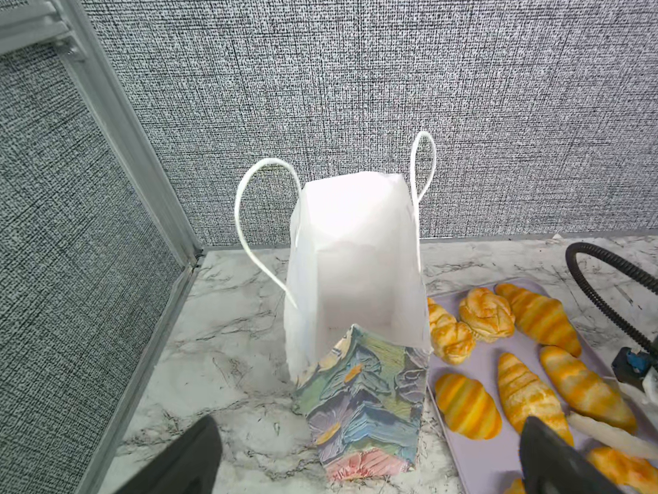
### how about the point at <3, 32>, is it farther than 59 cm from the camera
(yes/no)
no

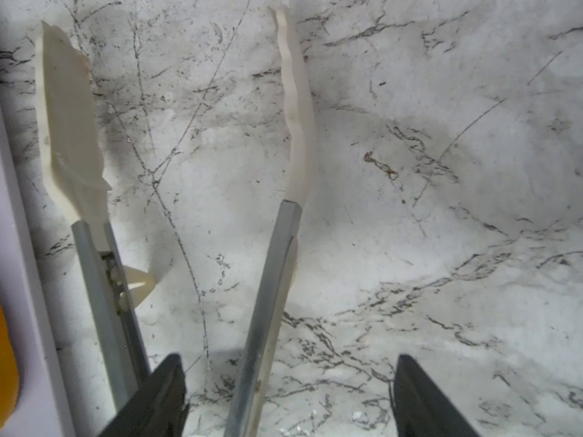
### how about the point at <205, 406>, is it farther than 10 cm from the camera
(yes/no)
yes

